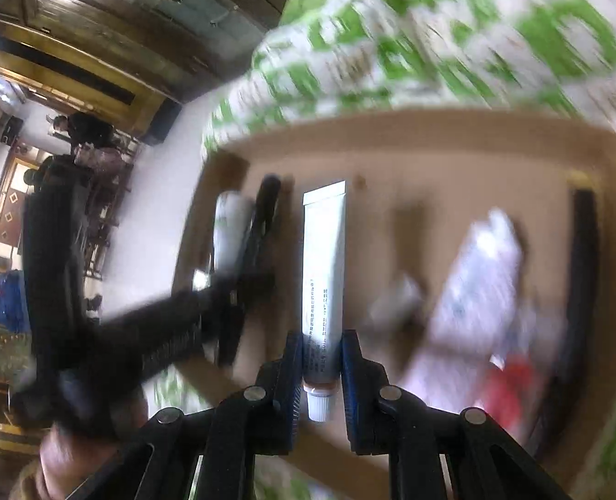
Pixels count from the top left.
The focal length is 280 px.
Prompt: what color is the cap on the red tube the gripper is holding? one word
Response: White, but the tube is white too, not red.

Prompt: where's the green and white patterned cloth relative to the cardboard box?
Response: It's under the box and sticks out around its edges.

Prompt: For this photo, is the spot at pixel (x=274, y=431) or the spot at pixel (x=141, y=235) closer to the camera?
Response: the spot at pixel (x=274, y=431)

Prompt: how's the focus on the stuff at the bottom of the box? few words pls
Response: blurry, out of focus

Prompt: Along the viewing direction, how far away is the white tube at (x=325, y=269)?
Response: about 11.2 cm

